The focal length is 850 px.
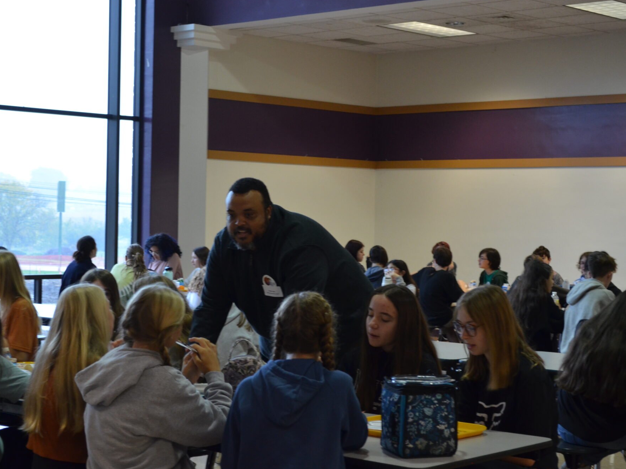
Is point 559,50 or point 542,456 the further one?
point 559,50

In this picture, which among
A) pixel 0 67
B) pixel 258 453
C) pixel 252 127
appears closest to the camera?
pixel 258 453

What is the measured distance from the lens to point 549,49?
1100 centimetres

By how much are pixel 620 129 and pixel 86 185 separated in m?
6.57

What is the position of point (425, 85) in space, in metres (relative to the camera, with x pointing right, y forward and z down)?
(1.61, 12.13, -2.13)

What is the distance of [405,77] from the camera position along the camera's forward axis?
12.3 metres

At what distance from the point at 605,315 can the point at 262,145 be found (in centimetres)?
789

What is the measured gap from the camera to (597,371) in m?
3.94

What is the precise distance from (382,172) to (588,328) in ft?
28.8

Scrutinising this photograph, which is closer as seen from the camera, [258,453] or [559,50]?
[258,453]

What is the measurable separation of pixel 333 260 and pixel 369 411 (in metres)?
0.59

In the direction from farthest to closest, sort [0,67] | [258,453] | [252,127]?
[252,127] > [0,67] > [258,453]

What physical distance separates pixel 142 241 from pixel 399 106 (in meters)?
4.38

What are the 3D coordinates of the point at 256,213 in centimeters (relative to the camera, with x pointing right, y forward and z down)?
(-21, 317, -8)

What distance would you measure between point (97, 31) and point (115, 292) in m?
5.96

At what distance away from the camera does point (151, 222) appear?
1033 cm

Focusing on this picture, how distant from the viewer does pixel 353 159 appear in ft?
41.0

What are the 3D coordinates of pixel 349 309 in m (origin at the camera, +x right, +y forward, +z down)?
(0.15, 3.42, 0.30)

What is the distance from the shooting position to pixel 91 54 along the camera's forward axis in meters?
10.1

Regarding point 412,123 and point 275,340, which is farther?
point 412,123

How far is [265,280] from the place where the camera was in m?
3.26

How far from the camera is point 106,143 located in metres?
10.3

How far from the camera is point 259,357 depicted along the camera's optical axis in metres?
3.71
